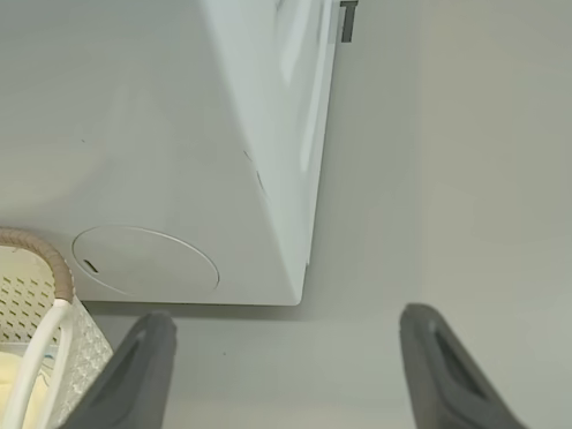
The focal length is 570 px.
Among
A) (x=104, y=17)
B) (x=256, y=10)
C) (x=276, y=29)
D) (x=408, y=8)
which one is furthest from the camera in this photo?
(x=408, y=8)

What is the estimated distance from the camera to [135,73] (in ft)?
0.90

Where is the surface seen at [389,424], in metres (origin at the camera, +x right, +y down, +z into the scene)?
(0.077, 0.155, 0.408)

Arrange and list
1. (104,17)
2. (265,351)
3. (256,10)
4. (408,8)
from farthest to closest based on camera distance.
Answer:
(408,8) → (265,351) → (256,10) → (104,17)

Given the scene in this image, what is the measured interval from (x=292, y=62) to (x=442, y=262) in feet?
0.69

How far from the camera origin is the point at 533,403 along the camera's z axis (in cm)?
40.3

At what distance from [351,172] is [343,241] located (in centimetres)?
8.1

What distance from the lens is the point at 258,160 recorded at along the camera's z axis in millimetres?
320

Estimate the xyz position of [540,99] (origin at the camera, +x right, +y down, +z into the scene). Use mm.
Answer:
(260, -117, 581)

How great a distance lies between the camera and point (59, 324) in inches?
12.92

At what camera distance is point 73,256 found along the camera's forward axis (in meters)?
0.43

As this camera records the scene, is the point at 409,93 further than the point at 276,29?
Yes

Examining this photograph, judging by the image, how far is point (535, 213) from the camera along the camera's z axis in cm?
50.2

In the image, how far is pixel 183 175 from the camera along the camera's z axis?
33.3cm

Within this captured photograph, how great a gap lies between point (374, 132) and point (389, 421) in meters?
0.30

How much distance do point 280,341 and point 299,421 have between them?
68 millimetres

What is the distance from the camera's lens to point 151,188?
0.35 m

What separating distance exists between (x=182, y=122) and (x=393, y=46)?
427 millimetres

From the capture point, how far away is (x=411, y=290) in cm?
47.4

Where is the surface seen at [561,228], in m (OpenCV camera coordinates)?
(0.240, 0.013, 0.490)

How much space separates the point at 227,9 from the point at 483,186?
13.57 inches

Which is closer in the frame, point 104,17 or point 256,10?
point 104,17

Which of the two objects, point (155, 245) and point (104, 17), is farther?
point (155, 245)
